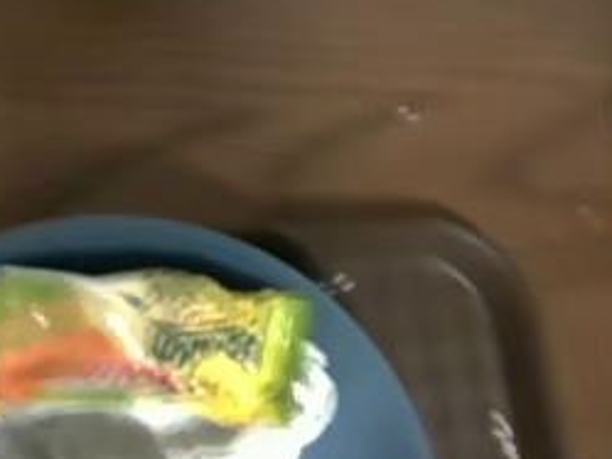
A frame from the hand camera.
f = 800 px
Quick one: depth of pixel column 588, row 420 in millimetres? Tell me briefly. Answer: Roughly 337 mm.
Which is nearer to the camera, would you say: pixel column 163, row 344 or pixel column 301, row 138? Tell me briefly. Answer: Pixel column 163, row 344 is closest.
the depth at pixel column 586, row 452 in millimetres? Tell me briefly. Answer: Pixel column 586, row 452 sits about 332 mm away.
